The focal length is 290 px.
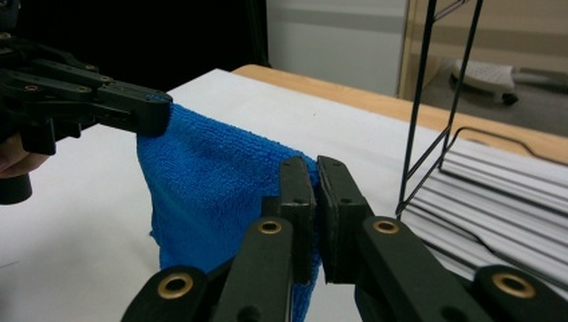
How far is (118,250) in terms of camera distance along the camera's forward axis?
0.308m

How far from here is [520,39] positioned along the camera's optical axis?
110.3 cm

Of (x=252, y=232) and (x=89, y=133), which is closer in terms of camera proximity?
(x=252, y=232)

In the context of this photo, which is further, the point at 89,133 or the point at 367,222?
the point at 89,133

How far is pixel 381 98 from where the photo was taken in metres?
0.533

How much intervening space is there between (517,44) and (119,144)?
4.600 feet

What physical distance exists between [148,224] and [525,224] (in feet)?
1.273

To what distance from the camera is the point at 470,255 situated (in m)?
0.255

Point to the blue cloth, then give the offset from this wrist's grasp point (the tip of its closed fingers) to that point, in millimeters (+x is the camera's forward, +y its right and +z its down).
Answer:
(206,187), offset (45, -50, 8)

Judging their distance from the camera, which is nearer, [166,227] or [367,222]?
[367,222]

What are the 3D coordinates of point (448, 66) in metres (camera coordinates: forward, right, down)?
(1.853, 1.055, -0.604)

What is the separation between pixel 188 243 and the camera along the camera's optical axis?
0.172m

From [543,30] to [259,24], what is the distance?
125.5 cm

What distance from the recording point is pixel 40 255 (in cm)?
31.5

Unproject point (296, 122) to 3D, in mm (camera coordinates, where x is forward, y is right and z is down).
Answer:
(467, 21, -61)

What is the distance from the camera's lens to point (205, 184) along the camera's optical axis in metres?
0.158

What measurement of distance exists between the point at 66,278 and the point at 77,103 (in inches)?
8.55

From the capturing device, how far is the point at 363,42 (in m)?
1.503
